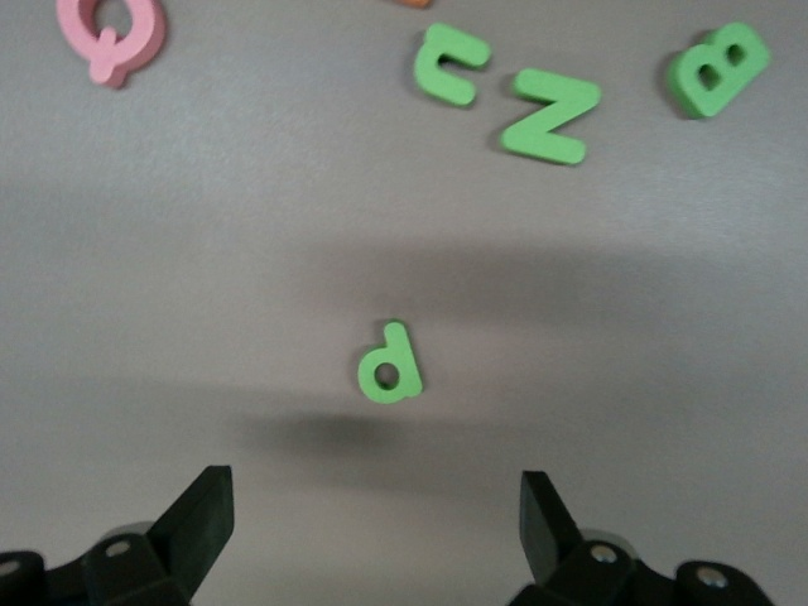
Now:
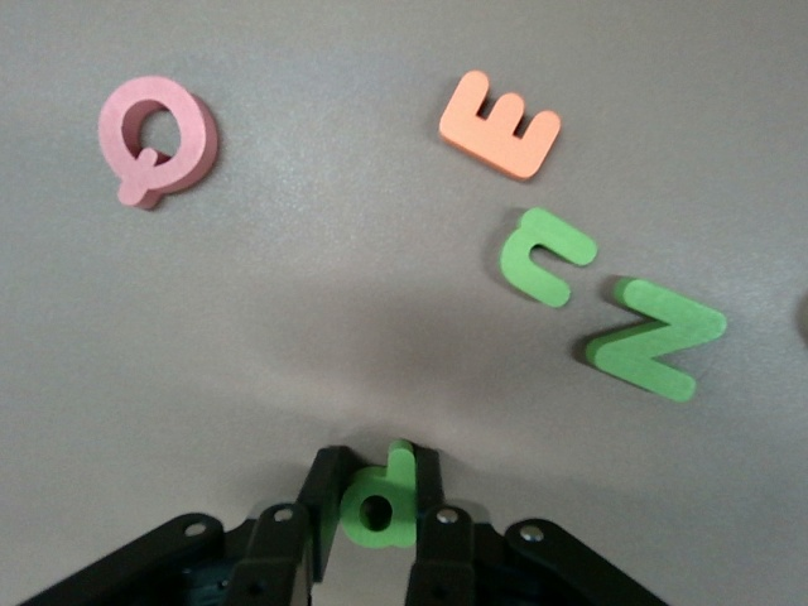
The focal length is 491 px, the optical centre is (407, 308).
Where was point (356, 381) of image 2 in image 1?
[322, 202]
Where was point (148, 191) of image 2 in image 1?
[115, 67]
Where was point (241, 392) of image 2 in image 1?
[230, 230]
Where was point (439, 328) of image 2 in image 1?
[379, 144]
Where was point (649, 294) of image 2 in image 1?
[536, 79]
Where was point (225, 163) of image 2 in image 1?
[174, 34]
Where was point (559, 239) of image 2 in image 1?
[459, 46]
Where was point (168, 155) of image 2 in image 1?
[125, 34]
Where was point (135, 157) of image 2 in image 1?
[97, 38]
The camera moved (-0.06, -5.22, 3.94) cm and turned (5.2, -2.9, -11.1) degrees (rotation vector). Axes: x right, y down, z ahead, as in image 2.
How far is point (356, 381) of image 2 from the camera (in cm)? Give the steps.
Match in image 1: (322, 202)
Lens distortion: small
With the camera's turn undone = (322, 202) rotated by (-5.2, 2.9, 11.1) degrees = (366, 237)
Parallax in y = 237 - 381 = -144 px
Pixels from centre = 237 - 308 = -71 px
Depth = (focal length * move down - pixels from centre * move ahead) / parallax = (491 * (-5.22) - (-71) * 3.94) / (-144) = (-2563.02 - (-279.74)) / (-144) = -2283.28 / (-144) = 15.9 cm
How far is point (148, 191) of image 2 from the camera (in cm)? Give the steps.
Match in image 1: (115, 67)
Lens distortion: small
With the camera's turn undone = (115, 67) rotated by (-5.2, 2.9, 11.1) degrees = (203, 80)
Parallax in y = 80 - 191 = -111 px
Pixels from centre = 80 - 308 = -228 px
Depth = (focal length * move down - pixels from centre * move ahead) / parallax = (491 * (-5.22) - (-228) * 3.94) / (-111) = (-2563.02 - (-898.32)) / (-111) = -1664.7 / (-111) = 15.0 cm
